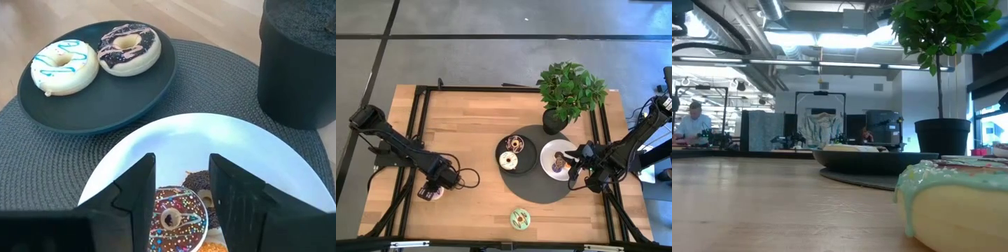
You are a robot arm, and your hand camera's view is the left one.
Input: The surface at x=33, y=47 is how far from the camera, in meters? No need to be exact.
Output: About 0.37 meters from the camera.
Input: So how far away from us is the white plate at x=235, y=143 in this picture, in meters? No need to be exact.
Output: Estimated at 0.22 meters.
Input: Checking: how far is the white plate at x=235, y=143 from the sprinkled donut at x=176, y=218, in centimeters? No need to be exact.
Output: Around 10 centimeters, point to point.
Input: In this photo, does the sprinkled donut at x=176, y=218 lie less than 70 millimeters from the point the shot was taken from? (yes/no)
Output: no
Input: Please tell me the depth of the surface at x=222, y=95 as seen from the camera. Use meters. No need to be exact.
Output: Around 0.27 meters.
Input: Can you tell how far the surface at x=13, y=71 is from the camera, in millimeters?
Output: The camera is 341 millimeters from the surface at x=13, y=71.
